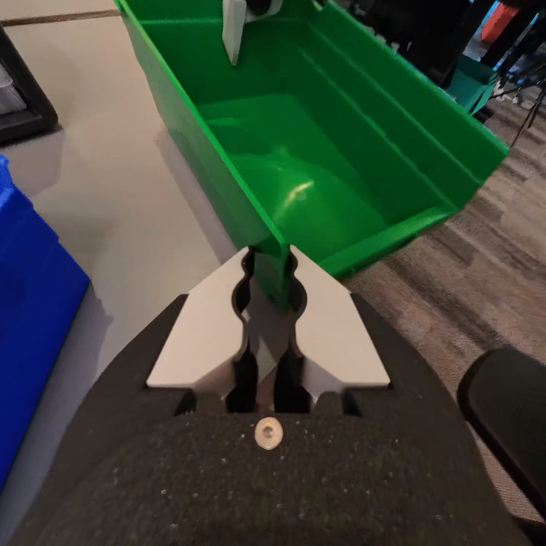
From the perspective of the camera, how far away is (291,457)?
0.046 m

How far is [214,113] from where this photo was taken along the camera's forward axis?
0.948 ft

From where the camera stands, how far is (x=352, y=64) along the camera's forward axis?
0.791 feet

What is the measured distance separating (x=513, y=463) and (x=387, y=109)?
28.6 centimetres

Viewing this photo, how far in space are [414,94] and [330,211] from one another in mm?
122

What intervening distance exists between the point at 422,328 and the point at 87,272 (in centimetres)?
108.3

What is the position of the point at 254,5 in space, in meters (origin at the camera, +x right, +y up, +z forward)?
(-0.018, 0.260, 0.223)

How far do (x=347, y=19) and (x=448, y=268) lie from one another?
1.175m

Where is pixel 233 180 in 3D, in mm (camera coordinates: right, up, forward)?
(-23, 53, 133)

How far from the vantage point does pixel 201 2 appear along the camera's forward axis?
0.224 metres

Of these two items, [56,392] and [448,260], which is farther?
[448,260]

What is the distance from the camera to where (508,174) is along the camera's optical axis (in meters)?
1.562

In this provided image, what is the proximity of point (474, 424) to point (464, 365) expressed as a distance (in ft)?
3.298

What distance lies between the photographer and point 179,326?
3.17 inches

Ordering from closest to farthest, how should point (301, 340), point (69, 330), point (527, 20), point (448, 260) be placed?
point (301, 340)
point (69, 330)
point (448, 260)
point (527, 20)

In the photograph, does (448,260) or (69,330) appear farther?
(448,260)

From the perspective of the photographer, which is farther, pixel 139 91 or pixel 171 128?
pixel 139 91

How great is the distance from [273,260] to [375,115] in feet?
0.707

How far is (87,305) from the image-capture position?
0.175m

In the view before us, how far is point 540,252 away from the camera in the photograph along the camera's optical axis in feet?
4.111

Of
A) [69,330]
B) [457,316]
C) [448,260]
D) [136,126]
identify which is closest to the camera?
[69,330]

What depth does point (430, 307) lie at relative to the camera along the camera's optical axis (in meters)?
0.984

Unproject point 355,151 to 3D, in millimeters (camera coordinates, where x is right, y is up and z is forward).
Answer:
(96, 142, 270)
